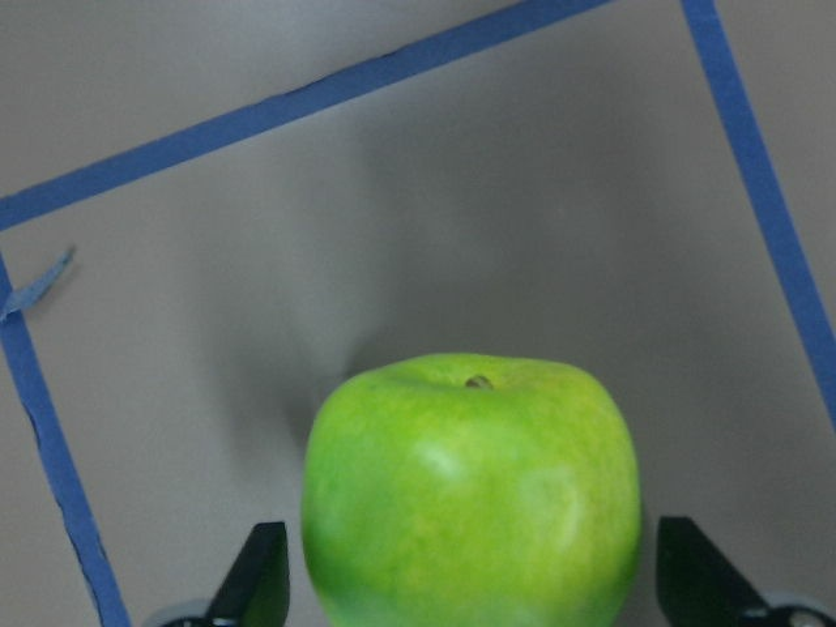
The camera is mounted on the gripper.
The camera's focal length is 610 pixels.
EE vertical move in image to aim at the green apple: Up
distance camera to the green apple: 0.113 metres
